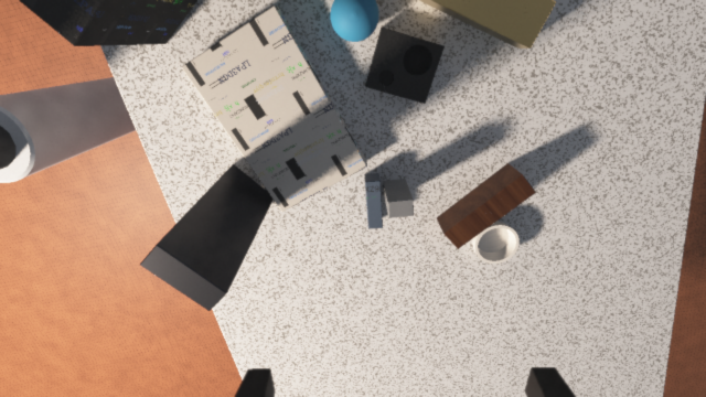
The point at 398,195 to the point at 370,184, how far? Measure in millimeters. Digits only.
37
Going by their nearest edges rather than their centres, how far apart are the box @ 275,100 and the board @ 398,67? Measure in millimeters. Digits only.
38
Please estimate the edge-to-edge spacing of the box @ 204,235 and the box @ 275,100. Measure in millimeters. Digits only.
5
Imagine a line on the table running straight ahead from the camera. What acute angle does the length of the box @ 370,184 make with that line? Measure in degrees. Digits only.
4
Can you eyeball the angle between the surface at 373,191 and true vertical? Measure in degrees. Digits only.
90
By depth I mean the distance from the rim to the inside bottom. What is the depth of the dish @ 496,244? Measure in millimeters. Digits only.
16
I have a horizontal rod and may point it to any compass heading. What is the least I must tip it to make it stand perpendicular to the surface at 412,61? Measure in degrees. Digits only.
90
